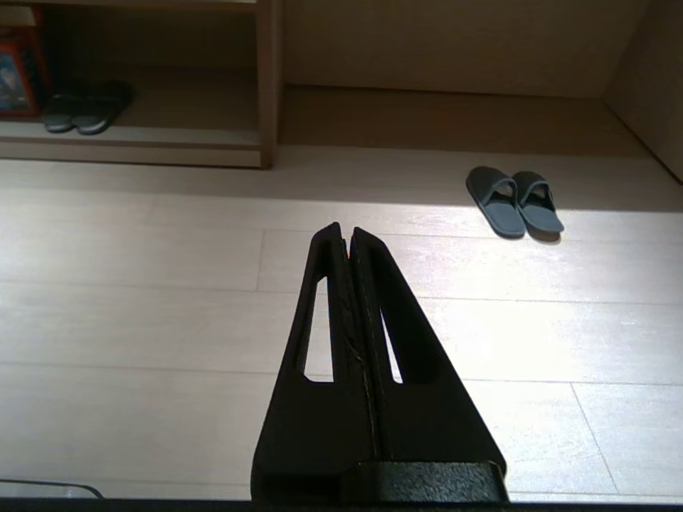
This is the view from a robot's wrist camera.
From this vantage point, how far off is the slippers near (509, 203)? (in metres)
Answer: 1.232 metres
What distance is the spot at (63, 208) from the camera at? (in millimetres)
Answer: 1095 millimetres
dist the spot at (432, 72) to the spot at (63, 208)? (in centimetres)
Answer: 126.4 centimetres
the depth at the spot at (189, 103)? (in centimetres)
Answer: 135.9 centimetres
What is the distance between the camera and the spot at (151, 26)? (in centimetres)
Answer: 145.9 centimetres
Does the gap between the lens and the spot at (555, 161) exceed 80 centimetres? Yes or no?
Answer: Yes
